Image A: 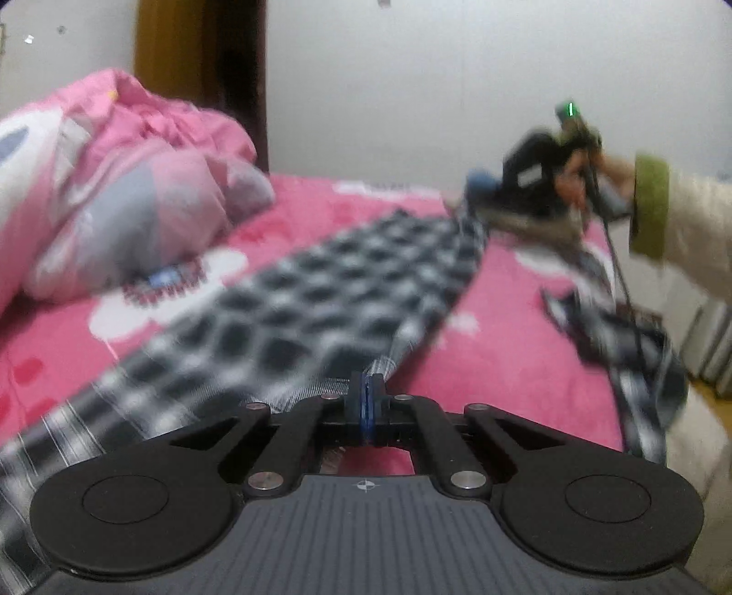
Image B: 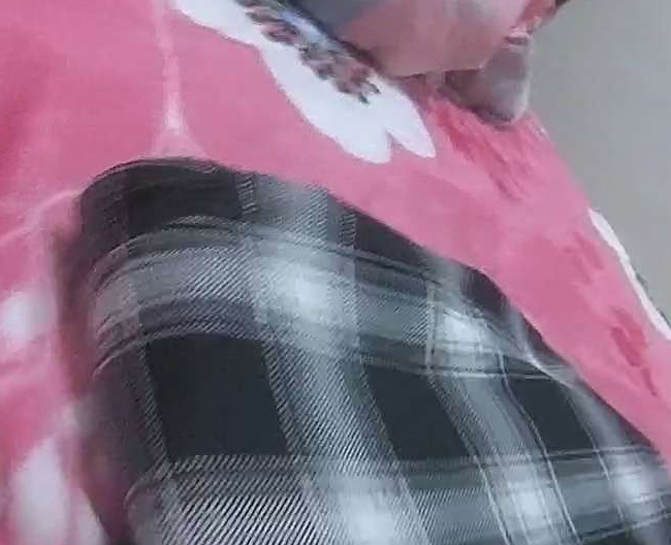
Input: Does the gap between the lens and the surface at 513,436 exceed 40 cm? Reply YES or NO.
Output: NO
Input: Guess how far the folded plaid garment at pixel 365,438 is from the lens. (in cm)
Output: In camera coordinates, the folded plaid garment at pixel 365,438 has a depth of 16.9 cm.
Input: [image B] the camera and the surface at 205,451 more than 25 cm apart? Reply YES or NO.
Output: NO
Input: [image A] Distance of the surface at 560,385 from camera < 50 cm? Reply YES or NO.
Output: YES
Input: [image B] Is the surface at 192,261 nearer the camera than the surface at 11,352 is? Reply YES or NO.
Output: NO
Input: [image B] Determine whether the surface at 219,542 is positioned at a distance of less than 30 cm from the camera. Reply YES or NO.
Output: YES
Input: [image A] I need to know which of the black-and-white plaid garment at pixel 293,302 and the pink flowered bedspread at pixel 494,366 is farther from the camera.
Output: Between the black-and-white plaid garment at pixel 293,302 and the pink flowered bedspread at pixel 494,366, the object deeper in the scene is the black-and-white plaid garment.
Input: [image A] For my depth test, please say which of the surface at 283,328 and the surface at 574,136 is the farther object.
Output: Of the surface at 283,328 and the surface at 574,136, the camera is farther from the surface at 574,136.
